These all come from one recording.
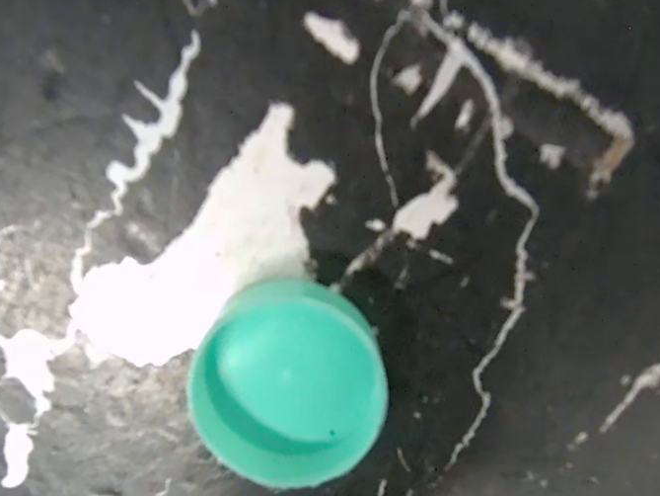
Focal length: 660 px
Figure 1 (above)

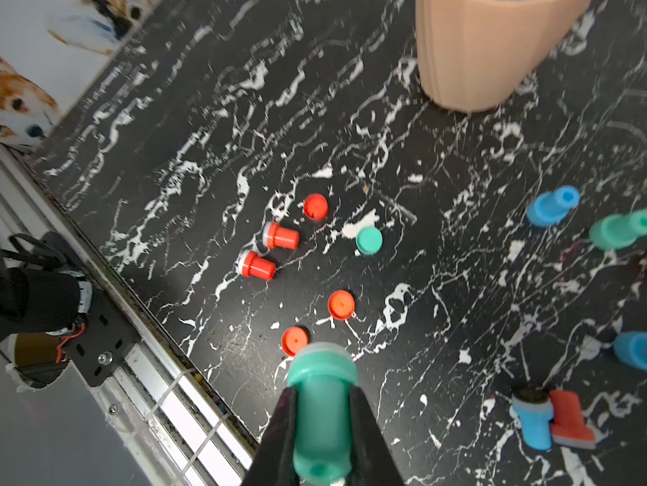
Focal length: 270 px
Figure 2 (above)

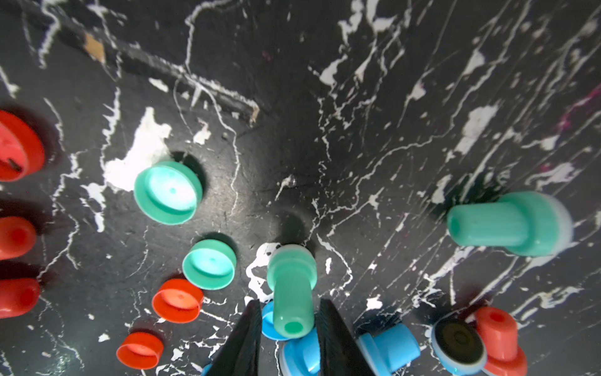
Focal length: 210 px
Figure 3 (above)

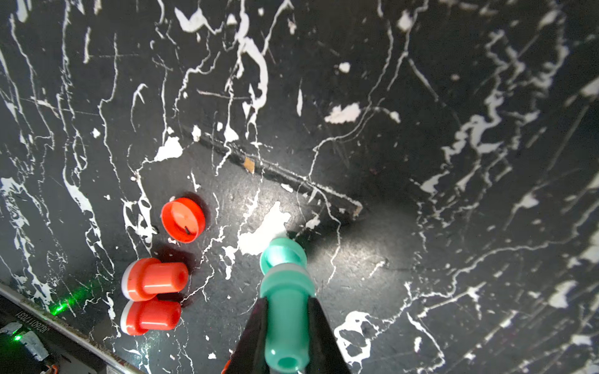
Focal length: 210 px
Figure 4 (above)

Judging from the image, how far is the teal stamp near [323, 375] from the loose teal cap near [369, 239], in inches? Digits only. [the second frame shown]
7.8
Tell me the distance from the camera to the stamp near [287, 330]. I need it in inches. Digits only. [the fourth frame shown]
2.9
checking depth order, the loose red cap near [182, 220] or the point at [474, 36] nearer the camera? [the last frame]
point at [474, 36]
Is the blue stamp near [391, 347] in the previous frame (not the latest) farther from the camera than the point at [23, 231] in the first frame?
Yes
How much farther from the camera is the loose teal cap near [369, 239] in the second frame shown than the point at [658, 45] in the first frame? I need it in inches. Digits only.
7.7
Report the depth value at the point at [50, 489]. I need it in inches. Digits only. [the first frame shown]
4.0
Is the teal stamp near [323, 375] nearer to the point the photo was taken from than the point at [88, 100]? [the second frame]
Yes
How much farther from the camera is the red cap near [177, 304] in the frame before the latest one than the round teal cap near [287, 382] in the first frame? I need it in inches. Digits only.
1.4
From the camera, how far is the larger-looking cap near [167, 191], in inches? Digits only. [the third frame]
3.8
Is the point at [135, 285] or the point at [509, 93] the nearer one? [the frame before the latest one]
point at [509, 93]
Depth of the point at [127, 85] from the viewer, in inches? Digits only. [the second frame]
15.7
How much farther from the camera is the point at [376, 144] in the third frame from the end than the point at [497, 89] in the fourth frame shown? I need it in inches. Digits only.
8.9
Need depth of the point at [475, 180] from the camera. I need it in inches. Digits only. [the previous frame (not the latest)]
3.9
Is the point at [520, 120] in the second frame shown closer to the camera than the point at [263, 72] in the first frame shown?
No
